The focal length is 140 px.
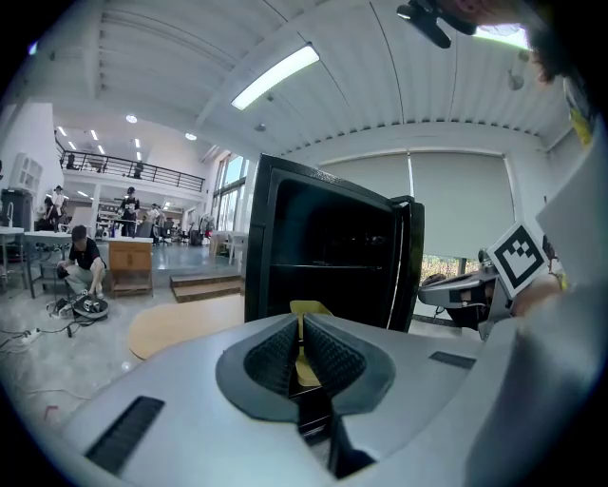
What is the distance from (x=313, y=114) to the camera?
1637 mm

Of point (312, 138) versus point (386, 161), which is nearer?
point (386, 161)

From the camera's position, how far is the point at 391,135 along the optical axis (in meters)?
1.629

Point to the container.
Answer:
(311, 307)

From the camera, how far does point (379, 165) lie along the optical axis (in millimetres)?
1908

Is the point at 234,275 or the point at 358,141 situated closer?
the point at 358,141

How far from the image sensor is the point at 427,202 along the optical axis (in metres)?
1.544

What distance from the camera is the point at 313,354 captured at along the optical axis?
8.9 cm

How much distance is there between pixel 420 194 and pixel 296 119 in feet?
6.850

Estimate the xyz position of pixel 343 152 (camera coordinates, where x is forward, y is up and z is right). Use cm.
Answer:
(210.9, 151.7, 66.8)

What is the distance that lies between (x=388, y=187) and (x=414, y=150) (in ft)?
2.305

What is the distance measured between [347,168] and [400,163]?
0.854 meters

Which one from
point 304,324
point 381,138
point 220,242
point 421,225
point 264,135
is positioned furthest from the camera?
point 220,242

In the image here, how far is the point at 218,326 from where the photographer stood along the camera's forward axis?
61.9cm

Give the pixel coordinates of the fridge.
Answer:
[332,256]

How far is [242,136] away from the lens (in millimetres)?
2140

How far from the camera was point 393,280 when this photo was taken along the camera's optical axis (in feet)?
1.074

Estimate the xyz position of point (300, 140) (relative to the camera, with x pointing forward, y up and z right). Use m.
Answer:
(2.295, 1.896, -0.046)

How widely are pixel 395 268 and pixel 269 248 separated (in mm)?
314
